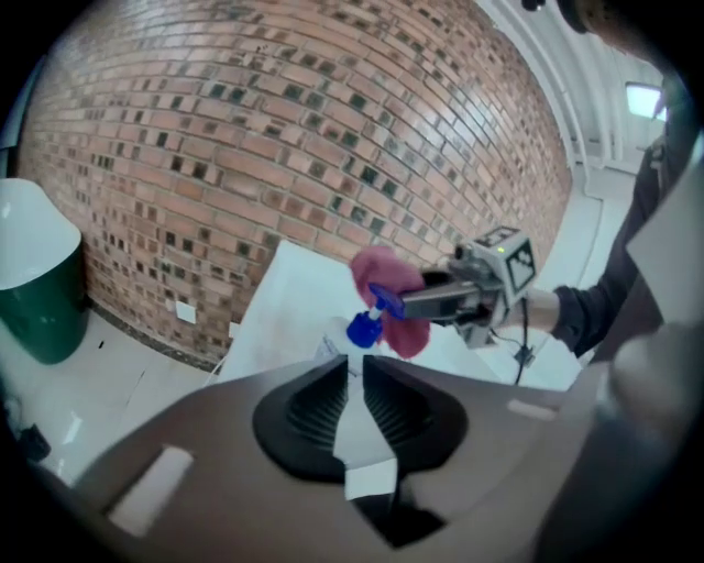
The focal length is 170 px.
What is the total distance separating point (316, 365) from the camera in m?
0.088

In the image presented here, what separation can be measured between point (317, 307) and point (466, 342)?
1.013 ft

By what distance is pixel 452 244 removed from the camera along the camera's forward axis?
0.644 meters

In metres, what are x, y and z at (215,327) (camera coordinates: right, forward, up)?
(-0.583, 0.565, -0.209)

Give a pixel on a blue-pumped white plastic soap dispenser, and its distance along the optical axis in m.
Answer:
[358, 333], 0.139 m

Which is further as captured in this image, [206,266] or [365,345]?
[206,266]

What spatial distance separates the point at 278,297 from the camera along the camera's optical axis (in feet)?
1.045

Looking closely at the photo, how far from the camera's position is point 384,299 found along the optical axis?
13.6cm

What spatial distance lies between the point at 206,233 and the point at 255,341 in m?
0.456

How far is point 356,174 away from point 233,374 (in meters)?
0.536

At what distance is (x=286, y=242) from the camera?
0.486 metres

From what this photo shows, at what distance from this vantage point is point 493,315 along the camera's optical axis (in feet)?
0.498

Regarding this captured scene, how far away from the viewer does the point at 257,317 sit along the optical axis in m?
0.238

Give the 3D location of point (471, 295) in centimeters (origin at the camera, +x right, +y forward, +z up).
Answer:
(13.0, 16.0, -1.9)

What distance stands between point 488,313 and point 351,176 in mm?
477

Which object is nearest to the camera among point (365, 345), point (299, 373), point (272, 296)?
point (299, 373)

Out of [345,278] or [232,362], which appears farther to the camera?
[345,278]

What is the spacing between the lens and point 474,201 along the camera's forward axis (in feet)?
1.884
